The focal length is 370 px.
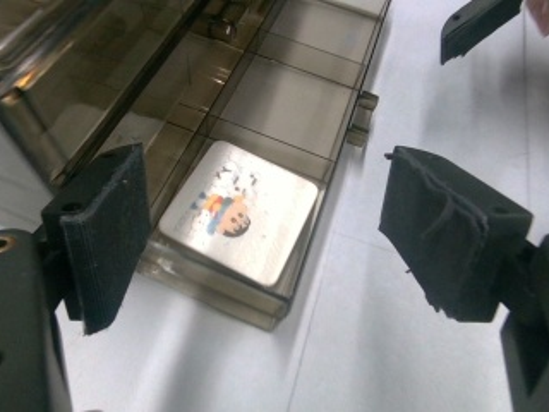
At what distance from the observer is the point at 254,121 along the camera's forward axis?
0.21 meters

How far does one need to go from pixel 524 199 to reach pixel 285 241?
0.13 m

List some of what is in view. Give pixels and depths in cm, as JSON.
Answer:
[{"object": "little flat picture tile", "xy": [242, 213], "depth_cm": 16.8}]

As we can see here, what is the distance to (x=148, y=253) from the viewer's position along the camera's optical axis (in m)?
0.16

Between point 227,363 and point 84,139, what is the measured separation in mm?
99

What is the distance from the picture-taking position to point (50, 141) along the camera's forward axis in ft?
0.28

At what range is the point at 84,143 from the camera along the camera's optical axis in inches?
3.86

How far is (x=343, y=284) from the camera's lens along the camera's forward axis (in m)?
0.17

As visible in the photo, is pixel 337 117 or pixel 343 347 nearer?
pixel 343 347

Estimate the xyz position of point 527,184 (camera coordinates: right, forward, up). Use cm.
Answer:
(13.6, 21.2, 1.2)

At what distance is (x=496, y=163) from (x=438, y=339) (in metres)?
0.11

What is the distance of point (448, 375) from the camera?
15.6 centimetres

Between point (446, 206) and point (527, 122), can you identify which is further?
point (527, 122)

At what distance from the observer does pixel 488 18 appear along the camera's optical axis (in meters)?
0.18

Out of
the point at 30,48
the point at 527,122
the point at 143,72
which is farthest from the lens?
the point at 527,122

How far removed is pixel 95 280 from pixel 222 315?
0.09 metres

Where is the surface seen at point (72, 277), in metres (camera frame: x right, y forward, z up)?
(-0.041, 0.072, -0.014)

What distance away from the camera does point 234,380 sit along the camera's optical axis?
143 mm
